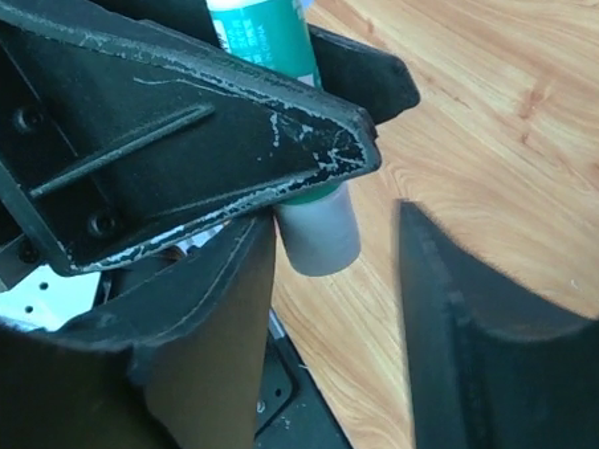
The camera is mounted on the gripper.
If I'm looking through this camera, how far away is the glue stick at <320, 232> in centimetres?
13.6 centimetres

